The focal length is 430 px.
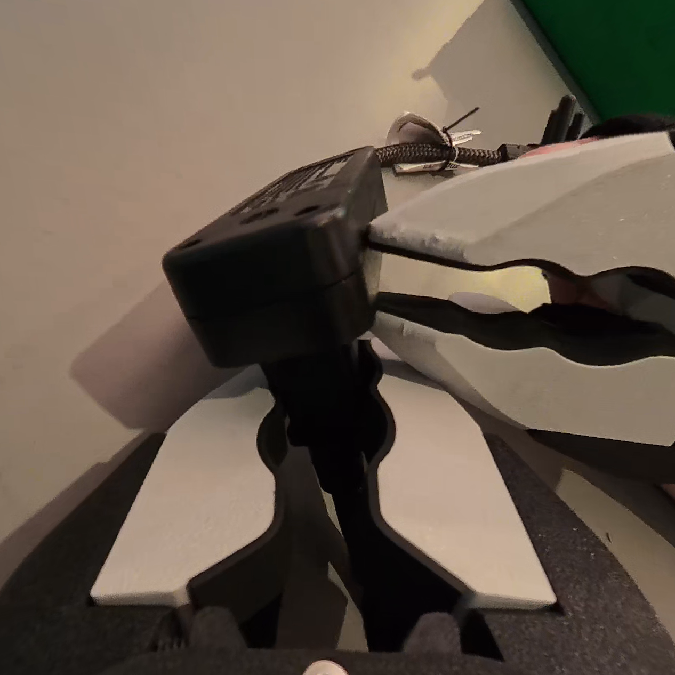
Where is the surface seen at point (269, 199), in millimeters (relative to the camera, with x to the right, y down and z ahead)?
(-16, -30, 102)

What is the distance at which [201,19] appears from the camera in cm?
21.0

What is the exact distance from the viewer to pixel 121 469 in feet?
0.26

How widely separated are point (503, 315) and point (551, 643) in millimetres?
76

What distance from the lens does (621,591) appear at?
0.200ft

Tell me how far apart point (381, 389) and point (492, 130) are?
0.26 meters

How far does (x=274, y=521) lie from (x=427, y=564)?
0.03 m

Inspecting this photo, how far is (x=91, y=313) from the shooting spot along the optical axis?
0.13 metres

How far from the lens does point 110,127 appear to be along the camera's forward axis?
0.540 ft

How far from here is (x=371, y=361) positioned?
0.12 metres

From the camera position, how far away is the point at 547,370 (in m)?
0.10

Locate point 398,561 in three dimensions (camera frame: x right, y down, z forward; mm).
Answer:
(10, 36, 65)

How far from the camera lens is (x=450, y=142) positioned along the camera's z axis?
0.26 metres

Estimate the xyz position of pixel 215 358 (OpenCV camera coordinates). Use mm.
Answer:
(-26, 5, 90)

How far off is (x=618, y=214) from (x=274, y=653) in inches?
3.78

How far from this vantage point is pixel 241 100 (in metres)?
0.20
